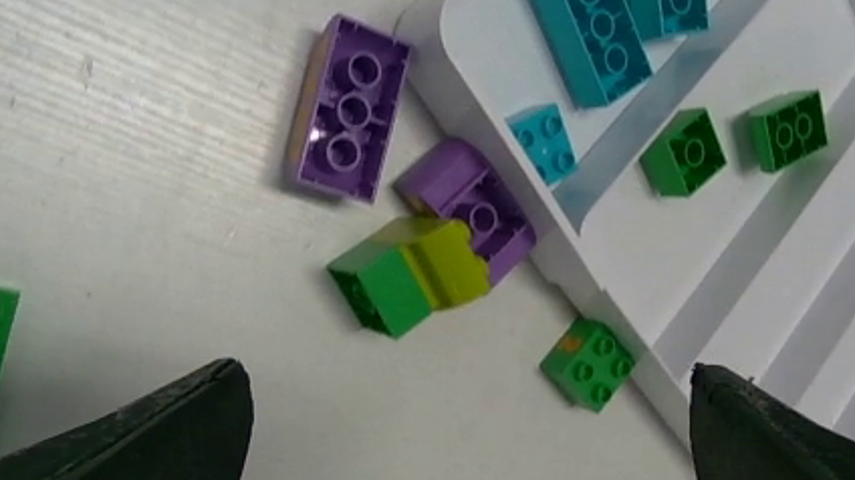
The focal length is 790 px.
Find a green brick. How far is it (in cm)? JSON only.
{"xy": [587, 364], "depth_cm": 36.4}
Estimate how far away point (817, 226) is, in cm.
47.2
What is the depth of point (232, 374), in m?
0.14
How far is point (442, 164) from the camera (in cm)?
32.1
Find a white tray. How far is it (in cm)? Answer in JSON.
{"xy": [821, 279], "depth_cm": 48.0}
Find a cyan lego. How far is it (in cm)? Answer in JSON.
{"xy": [579, 3], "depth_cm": 34.2}
